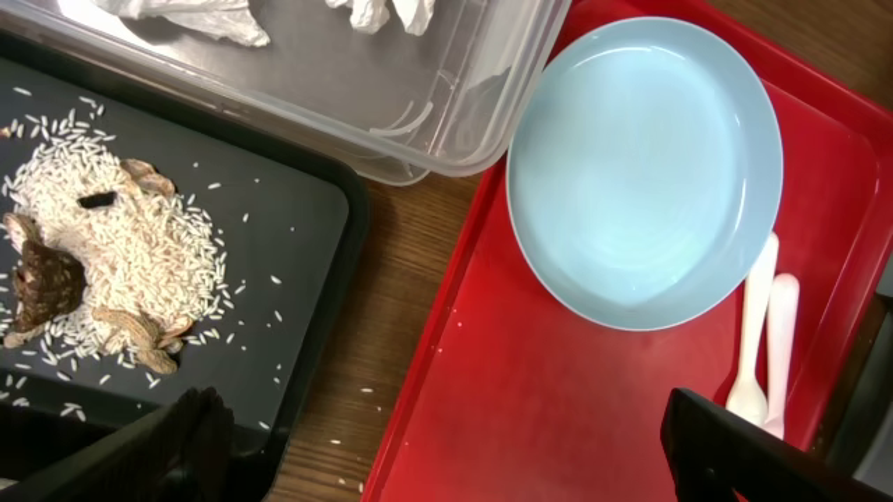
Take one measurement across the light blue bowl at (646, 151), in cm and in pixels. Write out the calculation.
Real size ≈ 18.9 cm
Opposite edges: (580, 315), (712, 33)
Apparent size = sqrt((712 - 580)^2 + (315 - 33)^2) = 311 px
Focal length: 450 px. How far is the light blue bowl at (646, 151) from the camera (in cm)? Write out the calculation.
Distance from the camera = focal length * real size / apparent size = 450 * 18.9 / 311 = 27.3 cm
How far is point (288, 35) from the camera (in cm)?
23.7
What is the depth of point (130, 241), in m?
0.228
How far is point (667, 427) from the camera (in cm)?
9.4
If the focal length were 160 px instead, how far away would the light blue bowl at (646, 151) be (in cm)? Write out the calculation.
Distance from the camera = focal length * real size / apparent size = 160 * 18.9 / 311 = 9.7 cm
